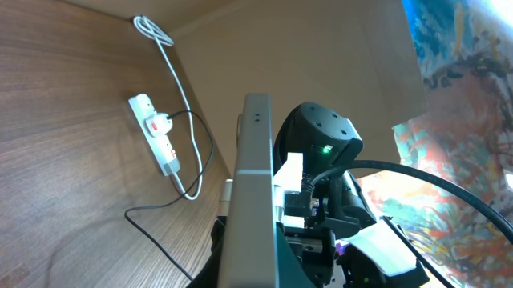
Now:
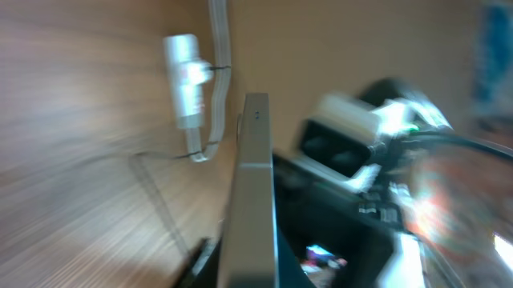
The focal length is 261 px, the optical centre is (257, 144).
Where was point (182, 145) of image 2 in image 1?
[172, 188]
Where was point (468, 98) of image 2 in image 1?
[415, 65]
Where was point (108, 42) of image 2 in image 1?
[75, 125]
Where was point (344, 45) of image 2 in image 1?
[291, 52]
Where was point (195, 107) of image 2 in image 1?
[170, 154]
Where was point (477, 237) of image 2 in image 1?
[483, 182]
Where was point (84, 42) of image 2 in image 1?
[53, 134]
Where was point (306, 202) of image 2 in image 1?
moved
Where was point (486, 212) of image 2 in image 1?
[483, 156]
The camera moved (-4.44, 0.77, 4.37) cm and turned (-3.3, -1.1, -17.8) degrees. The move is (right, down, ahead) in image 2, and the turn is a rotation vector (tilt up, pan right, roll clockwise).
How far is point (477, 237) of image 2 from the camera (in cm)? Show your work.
Match in image 1: (483, 182)
Lens distortion: small
Corrected for the turn = (483, 182) rotated by (3.3, 1.1, 17.8) degrees = (468, 235)
Parallax in x = 468 − 477 = -9 px, too small to triangulate
Depth by eye ≈ 235.8 cm
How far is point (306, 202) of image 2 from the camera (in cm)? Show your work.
Match in image 1: it moved, so can't triangulate
Depth by eye ≈ 17.3 cm
